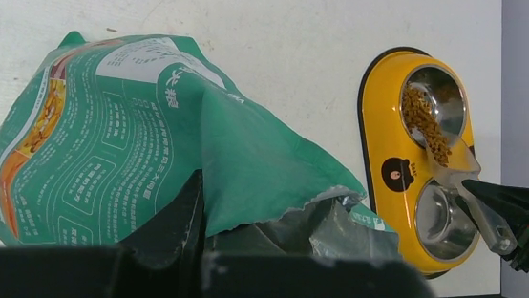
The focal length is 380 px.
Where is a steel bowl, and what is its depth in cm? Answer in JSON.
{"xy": [447, 233], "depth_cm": 60.9}
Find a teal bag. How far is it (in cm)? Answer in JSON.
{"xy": [116, 119], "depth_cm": 18.0}
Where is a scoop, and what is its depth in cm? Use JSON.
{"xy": [464, 167], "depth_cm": 51.3}
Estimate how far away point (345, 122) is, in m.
0.574
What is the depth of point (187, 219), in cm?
9.5
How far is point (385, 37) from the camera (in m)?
0.610
